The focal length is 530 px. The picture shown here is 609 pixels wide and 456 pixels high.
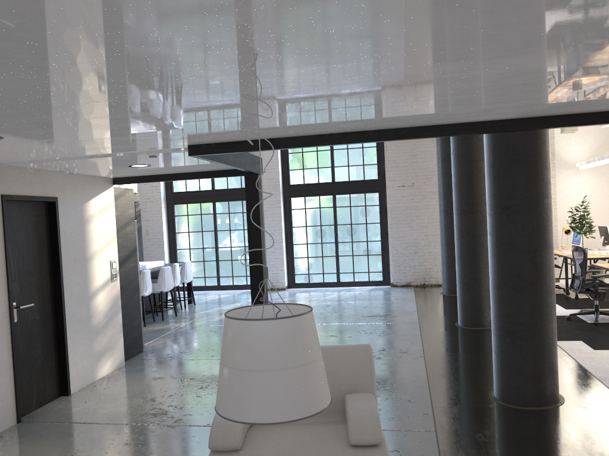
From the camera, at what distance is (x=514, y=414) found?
168 inches

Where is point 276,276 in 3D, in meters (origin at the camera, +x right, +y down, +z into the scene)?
(-0.66, 0.96, 12.59)

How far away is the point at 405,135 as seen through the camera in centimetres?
376

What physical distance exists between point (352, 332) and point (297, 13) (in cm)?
638

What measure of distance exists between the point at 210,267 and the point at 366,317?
18.7 feet

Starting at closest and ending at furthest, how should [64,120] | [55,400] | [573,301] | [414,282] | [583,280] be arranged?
1. [64,120]
2. [55,400]
3. [583,280]
4. [573,301]
5. [414,282]

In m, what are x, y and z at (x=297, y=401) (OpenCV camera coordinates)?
(-0.03, 0.56, 1.79)

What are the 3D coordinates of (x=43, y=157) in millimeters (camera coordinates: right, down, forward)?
(-2130, -646, 4298)

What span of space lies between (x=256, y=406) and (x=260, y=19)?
4.08 feet

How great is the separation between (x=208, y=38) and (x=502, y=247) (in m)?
3.44

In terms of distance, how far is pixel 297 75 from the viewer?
2.25 meters

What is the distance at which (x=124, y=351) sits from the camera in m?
6.44

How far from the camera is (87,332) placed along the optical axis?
5.73 metres

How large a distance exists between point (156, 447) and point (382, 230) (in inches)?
356

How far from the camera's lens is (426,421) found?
4208 millimetres

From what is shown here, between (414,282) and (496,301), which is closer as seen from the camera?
(496,301)

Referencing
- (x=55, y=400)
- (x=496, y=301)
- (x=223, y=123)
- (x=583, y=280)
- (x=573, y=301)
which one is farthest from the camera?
(x=573, y=301)

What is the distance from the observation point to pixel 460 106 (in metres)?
3.11

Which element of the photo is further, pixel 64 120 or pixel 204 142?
pixel 204 142

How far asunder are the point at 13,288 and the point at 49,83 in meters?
3.21

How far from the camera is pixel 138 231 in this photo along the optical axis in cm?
1096

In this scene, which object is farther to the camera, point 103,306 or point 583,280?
point 583,280

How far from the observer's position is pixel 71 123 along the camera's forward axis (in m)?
3.02
